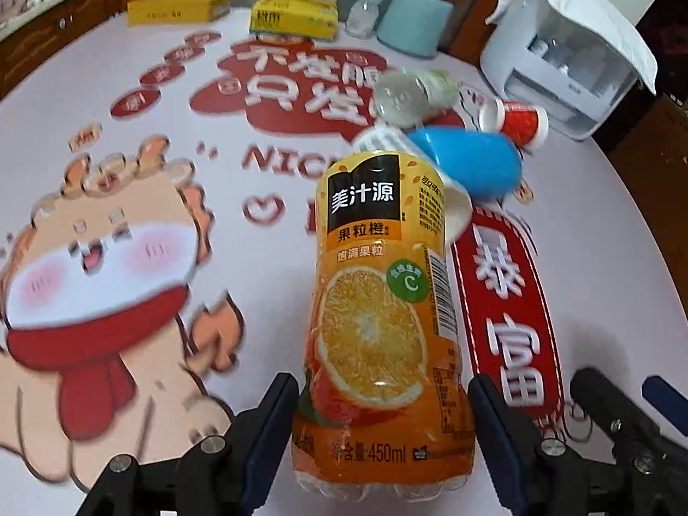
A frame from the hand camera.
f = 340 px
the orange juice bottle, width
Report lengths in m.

0.048m

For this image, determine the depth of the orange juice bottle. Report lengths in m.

0.088m

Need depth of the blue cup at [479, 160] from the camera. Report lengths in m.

0.256m

